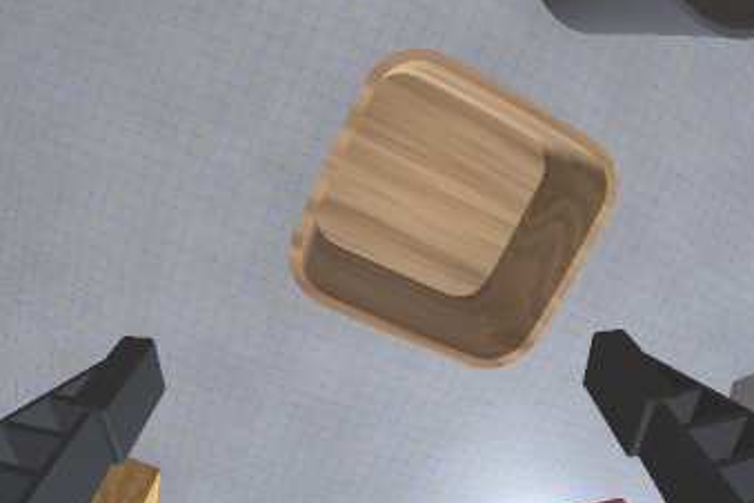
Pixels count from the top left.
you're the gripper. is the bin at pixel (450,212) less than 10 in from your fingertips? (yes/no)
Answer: Yes
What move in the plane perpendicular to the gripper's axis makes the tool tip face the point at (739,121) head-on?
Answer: 8.7 in right and 1.7 in up in the gripper's own frame.
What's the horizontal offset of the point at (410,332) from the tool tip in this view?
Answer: 0.6 in right.
